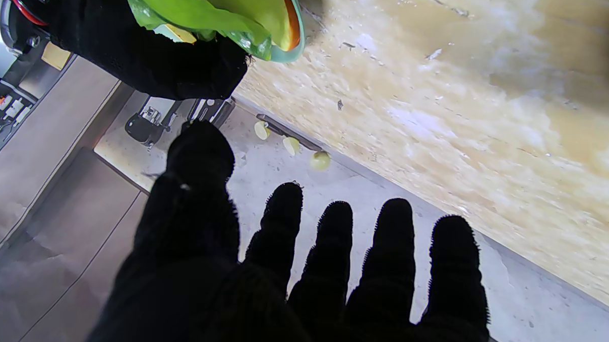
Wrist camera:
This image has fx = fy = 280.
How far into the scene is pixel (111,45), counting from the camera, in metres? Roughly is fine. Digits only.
0.21
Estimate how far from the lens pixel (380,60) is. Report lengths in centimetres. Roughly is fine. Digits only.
22
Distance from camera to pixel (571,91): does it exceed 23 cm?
Nope.
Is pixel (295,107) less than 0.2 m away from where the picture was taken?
Nope.
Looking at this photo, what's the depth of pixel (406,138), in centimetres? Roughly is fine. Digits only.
32
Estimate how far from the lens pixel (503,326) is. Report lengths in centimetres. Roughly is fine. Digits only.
47
